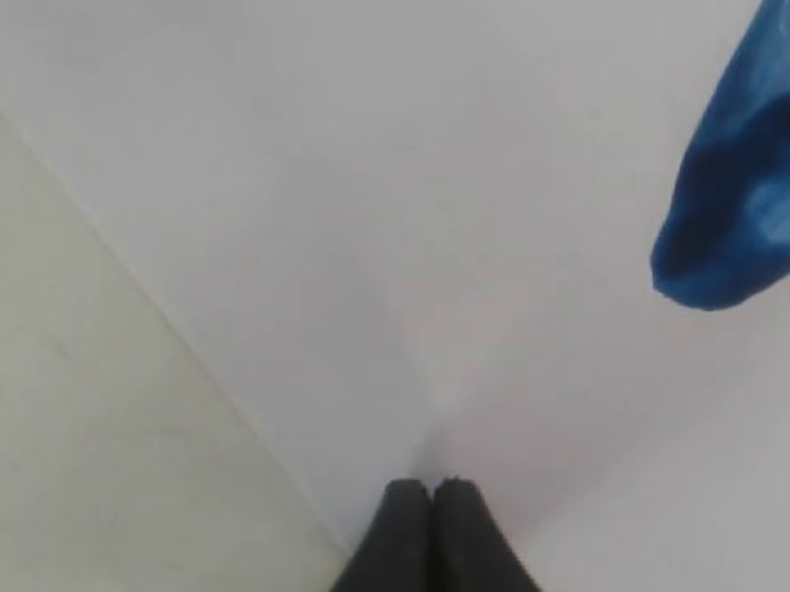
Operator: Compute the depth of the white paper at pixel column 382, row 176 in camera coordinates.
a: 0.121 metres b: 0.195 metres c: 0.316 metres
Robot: a
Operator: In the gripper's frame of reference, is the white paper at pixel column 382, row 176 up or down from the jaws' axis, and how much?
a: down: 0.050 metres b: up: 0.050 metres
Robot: b
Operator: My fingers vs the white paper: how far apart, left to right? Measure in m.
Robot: Left: 0.007 metres.
